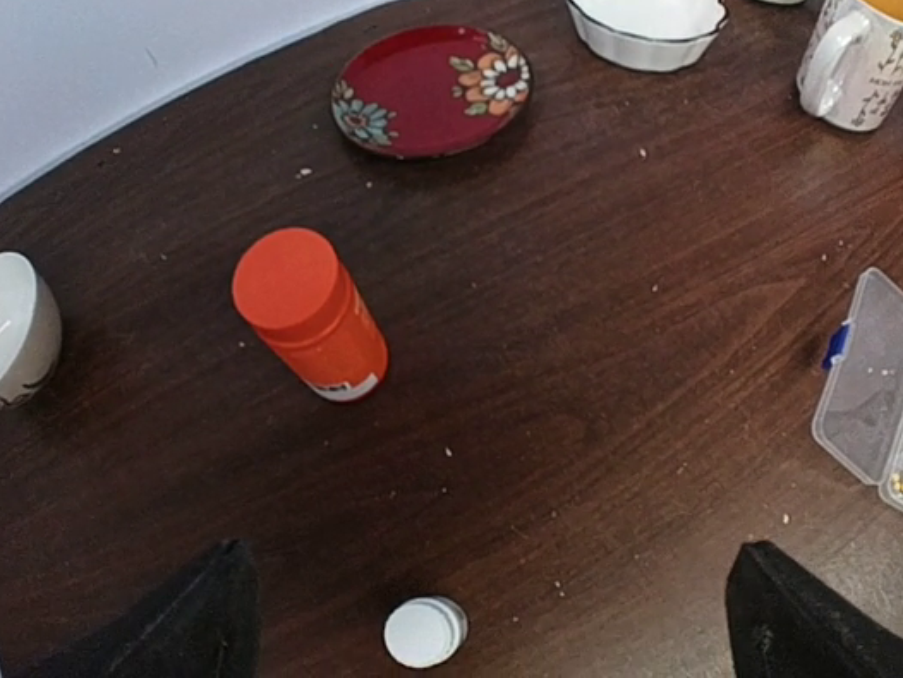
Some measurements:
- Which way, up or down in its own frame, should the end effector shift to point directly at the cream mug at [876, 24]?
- In the tool frame, pointing straight at the cream mug at [876, 24] requires the gripper to move up.
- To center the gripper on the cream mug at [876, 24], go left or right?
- With the gripper as reference, the cream mug at [876, 24] sits to the right.
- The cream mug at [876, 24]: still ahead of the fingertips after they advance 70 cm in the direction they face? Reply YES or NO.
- NO
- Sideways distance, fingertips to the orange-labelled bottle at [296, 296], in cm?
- To be in line with the orange-labelled bottle at [296, 296], the fingertips should slide 8.7 cm left.
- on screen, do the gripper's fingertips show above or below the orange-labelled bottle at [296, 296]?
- In the image, the gripper's fingertips are below the orange-labelled bottle at [296, 296].
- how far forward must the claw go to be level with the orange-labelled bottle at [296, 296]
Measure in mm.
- The along-axis distance from the fingertips to the orange-labelled bottle at [296, 296] works out to 155 mm.
